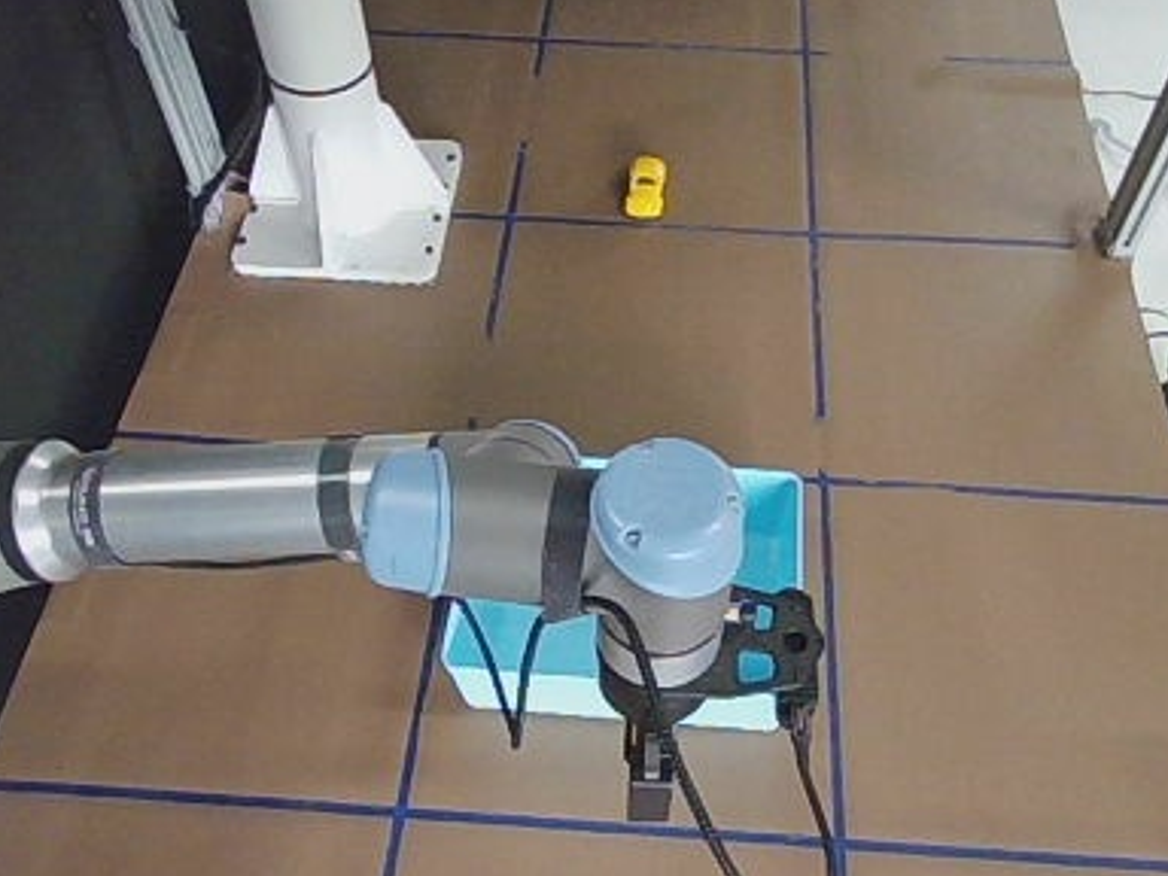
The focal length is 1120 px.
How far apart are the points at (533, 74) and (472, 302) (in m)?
0.468
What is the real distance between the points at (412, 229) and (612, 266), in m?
0.264
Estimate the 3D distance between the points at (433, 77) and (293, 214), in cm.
35.0
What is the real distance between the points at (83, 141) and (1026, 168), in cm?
121.4
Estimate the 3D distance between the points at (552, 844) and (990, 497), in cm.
60.1
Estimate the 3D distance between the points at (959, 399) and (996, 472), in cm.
10.9
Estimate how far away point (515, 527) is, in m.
0.562
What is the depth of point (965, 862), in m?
0.999
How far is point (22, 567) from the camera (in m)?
0.723
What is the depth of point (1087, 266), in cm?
143.0
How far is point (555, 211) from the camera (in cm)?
149.3
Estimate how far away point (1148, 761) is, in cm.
105.5
